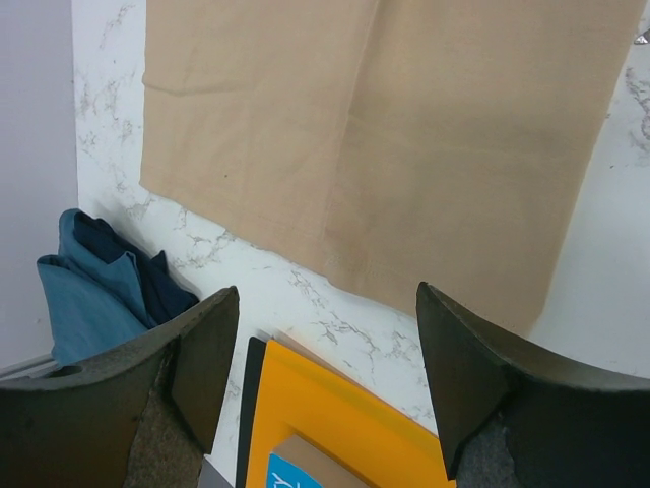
relative depth pixel (284,417) wrt pixel (580,199) ... 13 cm
pixel (320,125) distance from pixel (284,417) ... 22 cm
lens-to-pixel (616,128) distance ... 16 cm
depth order pixel (433,49) vs pixel (320,125) - farther ... pixel (320,125)
depth of pixel (310,222) ... 27 cm
pixel (272,50) camera distance ... 27 cm
3D dist pixel (580,199) to pixel (272,50) ... 21 cm
